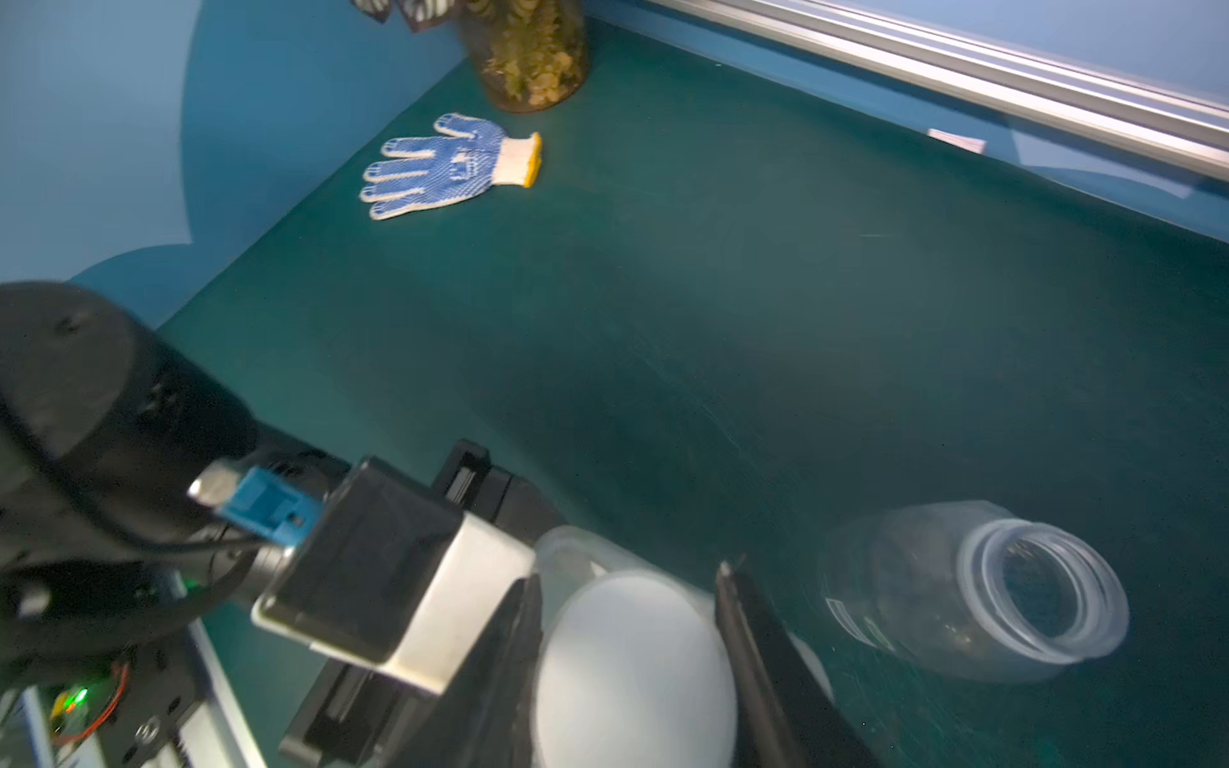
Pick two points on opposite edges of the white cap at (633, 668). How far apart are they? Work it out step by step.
True size ≈ 3.4 cm
Endpoints: (536, 668), (730, 668)
Size in pixels = 730 - 536 = 194 px
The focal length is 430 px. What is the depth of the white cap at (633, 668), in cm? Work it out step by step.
Distance from the camera = focal length * true size / size in pixels = 430 * 3.4 / 194 = 7.5 cm
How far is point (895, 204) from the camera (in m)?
0.406
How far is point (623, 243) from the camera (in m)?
0.436
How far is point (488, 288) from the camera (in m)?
0.439
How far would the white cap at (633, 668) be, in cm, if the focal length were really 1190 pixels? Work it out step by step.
Distance from the camera = focal length * true size / size in pixels = 1190 * 3.4 / 194 = 20.9 cm
